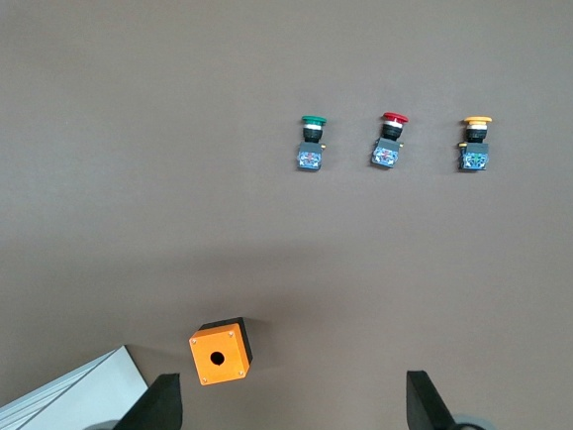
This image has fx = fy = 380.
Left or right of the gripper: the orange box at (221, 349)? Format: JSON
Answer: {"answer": "left"}
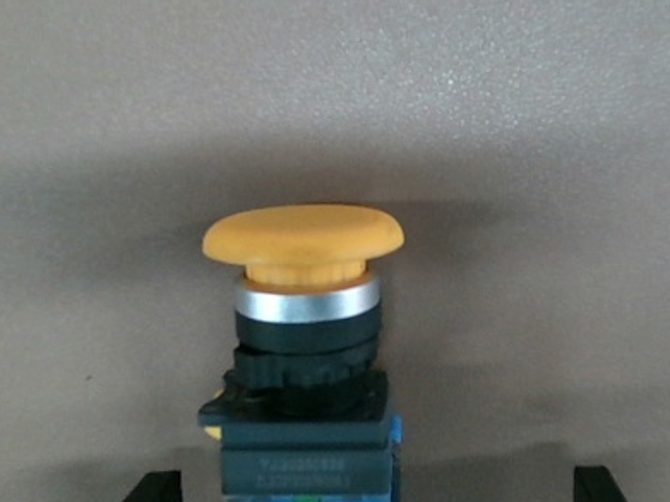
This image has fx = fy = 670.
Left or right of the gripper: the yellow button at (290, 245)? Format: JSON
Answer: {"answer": "left"}
